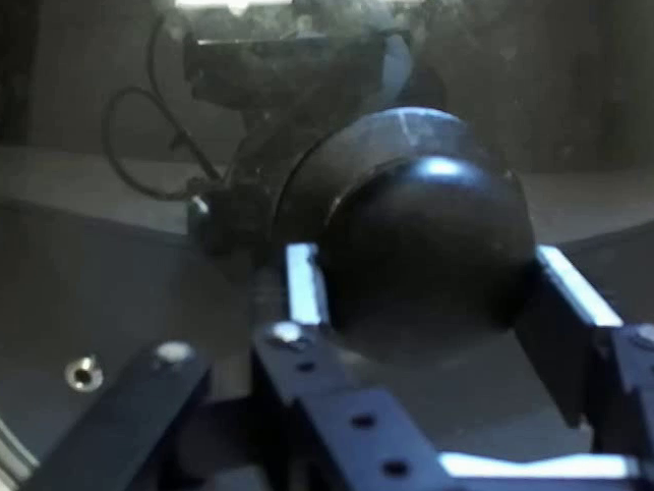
**Which is nearer to us in this shot, pixel (217,87) or pixel (315,427)? Reply in plain English.**
Pixel (315,427), I think.

**Pixel (52,167) is how far from the camera? Round it. Reply in plain English.**
About 19 centimetres.

**Using depth, how far is the lid seen at (116,291) from pixel (52,167)? Round it. Reply in plain English.**
That's roughly 4 centimetres.

